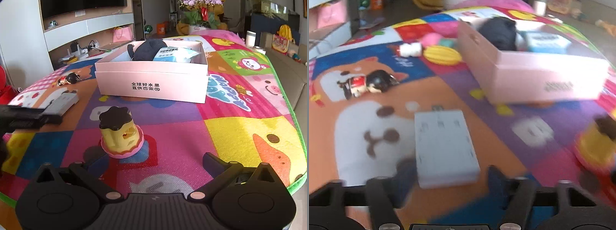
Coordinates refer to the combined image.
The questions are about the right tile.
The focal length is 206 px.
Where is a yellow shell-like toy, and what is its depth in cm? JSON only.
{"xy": [441, 55], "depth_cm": 32.4}
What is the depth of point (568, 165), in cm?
17.7
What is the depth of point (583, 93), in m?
0.26
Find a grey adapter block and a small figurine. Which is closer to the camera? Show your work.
Grey adapter block: at (444, 144), depth ~ 15.2 cm
Small figurine: at (367, 84), depth ~ 24.6 cm
Compare the depths: 15.2 < 24.6
Closer to the camera: grey adapter block
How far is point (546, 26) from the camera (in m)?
0.38
